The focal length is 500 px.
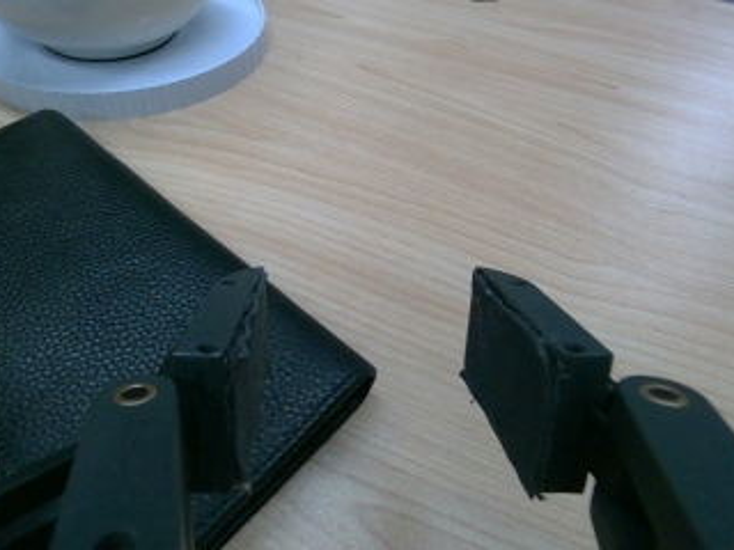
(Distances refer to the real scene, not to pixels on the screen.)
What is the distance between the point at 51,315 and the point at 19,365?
0.018 metres

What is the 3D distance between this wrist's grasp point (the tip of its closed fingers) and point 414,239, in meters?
0.098

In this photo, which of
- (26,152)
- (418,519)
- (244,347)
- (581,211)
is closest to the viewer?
(244,347)

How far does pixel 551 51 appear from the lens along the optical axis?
32.6 centimetres

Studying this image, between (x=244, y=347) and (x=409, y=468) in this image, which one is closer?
(x=244, y=347)

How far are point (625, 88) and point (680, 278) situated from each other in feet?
0.490

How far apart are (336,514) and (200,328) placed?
8.4cm

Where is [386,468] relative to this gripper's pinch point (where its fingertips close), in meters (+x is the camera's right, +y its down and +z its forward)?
(0.006, 0.050, 0.033)

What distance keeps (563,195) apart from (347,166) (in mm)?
99

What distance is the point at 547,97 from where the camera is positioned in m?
0.289

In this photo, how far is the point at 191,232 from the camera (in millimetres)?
172

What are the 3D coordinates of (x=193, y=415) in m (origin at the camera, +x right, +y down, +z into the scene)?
(-0.025, 0.021, 0.071)

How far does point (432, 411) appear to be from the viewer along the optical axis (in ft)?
0.521

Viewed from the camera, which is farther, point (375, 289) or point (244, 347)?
point (375, 289)

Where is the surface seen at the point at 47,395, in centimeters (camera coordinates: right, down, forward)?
(-8.9, 3.3, 13.1)

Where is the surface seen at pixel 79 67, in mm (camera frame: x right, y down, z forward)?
(-147, -106, 241)

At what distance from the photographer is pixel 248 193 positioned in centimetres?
21.4

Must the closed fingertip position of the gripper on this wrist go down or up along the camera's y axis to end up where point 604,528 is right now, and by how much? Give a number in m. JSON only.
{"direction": "down", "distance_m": 0.028}

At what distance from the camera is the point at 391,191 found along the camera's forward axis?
0.224m

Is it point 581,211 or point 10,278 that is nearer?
point 10,278

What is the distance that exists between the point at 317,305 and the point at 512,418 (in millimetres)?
103

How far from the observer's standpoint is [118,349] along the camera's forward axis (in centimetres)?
14.2

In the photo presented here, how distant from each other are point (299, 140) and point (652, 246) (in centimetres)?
16.3

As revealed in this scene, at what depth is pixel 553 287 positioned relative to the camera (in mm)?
198

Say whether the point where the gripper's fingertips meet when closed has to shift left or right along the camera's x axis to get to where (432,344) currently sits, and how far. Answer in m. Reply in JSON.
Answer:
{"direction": "right", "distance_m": 0.022}

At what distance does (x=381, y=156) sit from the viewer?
0.239m

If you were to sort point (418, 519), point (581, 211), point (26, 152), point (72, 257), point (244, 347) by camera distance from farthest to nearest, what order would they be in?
point (581, 211)
point (26, 152)
point (72, 257)
point (418, 519)
point (244, 347)
